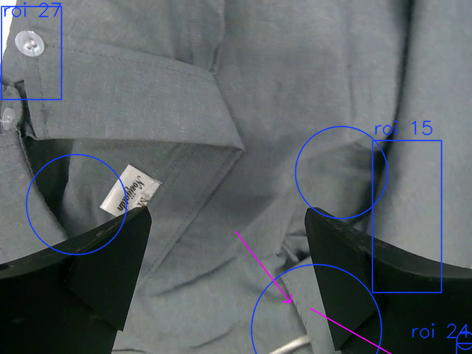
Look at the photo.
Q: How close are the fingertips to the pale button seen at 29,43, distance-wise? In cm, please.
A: About 13.6 centimetres
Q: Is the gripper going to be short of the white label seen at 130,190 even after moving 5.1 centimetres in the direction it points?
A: No
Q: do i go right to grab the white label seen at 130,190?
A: No
